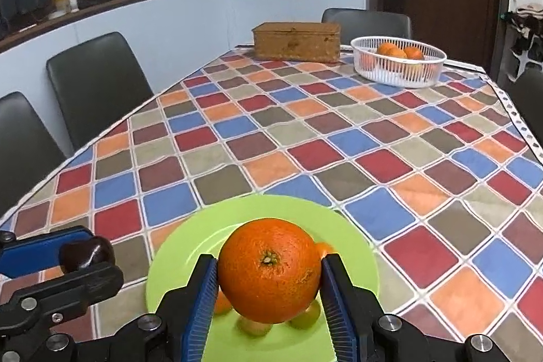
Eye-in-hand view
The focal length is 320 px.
> In the camera's image, would moving the large orange at x=270, y=278 straight to the left head it toward the dark fruit at x=87, y=253?
yes
> With sorted(objs, key=lambda o: o.x), would the dark fruit at x=87, y=253 appear before or after a detection at the image's centre column?
before
